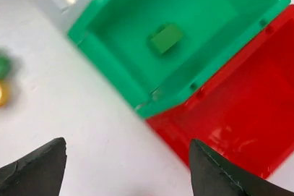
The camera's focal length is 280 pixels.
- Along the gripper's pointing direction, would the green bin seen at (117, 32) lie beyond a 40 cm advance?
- No
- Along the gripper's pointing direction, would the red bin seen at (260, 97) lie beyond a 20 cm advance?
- No
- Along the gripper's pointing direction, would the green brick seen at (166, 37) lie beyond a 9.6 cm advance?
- Yes
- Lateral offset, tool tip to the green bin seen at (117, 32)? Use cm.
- Left 1.8 cm
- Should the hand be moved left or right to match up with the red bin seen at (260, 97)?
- Right
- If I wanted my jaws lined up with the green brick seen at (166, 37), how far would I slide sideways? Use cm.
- Right 3.5 cm
